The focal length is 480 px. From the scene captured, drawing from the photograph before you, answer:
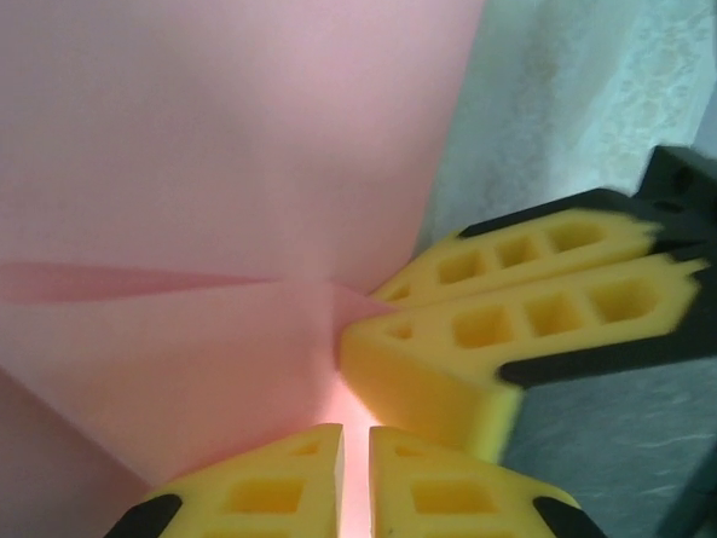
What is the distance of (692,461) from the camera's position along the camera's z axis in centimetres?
7.2

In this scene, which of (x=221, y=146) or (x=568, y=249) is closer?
(x=221, y=146)

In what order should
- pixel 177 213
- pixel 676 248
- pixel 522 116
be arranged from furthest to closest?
pixel 522 116 > pixel 676 248 > pixel 177 213

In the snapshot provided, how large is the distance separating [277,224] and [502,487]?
52mm

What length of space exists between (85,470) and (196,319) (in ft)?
0.084

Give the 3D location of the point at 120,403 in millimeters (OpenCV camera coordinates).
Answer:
(-34, 19, 67)

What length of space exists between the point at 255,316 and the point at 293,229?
0.016m

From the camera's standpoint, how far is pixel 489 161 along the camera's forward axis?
13.2 centimetres

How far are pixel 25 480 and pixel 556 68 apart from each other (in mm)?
163

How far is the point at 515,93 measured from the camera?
0.432ft

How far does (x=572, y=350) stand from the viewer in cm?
6.9

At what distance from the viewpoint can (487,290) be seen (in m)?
0.094

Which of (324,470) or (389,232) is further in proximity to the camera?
(389,232)

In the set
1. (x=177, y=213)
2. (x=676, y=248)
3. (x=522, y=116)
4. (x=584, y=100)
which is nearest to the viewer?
(x=177, y=213)

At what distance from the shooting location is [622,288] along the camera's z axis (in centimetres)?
8.3

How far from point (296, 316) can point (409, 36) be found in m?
0.057

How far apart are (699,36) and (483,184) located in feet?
0.917

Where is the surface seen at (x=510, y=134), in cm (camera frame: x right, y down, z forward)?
(4.4, -3.9, 13.7)

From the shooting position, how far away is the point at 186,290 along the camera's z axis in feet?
0.228

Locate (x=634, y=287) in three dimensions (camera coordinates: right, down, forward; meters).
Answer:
(0.048, 0.003, 0.082)

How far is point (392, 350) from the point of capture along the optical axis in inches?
3.32

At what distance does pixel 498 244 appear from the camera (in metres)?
0.106

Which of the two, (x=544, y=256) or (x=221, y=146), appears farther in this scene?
(x=544, y=256)
